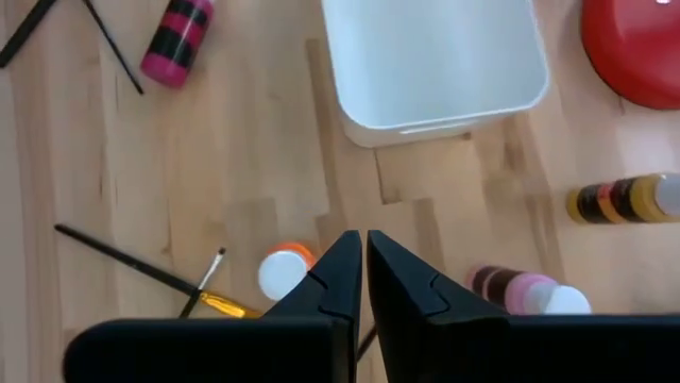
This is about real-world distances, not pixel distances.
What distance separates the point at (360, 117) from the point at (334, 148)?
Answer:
around 3.5 centimetres
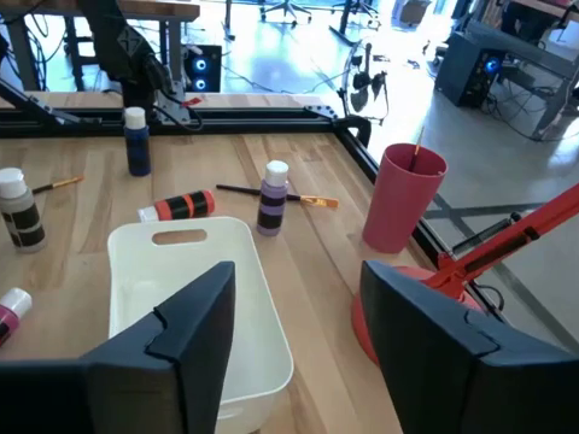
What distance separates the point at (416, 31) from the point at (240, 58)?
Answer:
around 252.1 centimetres
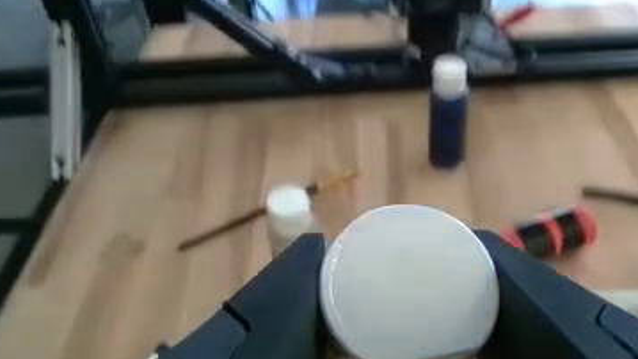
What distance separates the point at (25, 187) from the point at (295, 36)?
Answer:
around 35.6 centimetres
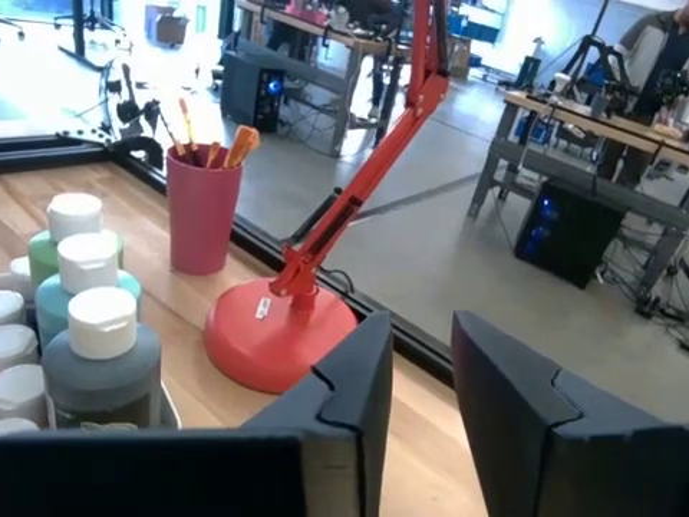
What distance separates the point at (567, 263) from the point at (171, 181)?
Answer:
around 245.6 centimetres
